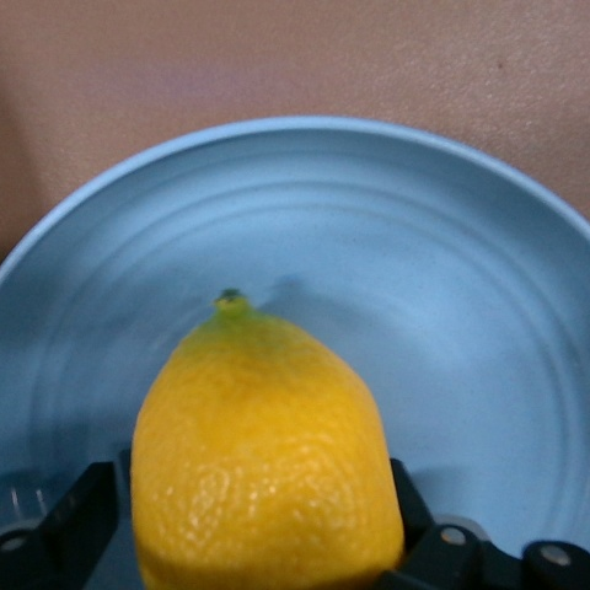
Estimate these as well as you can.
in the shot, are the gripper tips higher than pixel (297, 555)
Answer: yes
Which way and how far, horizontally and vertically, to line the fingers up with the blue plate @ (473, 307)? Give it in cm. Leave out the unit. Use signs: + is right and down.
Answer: [+6.2, -6.1]
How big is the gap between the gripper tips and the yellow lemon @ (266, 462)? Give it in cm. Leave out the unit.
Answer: 8.4
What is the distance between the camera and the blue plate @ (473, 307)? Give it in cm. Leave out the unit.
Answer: 12.5
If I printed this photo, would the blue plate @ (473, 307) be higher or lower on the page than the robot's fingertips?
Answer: higher
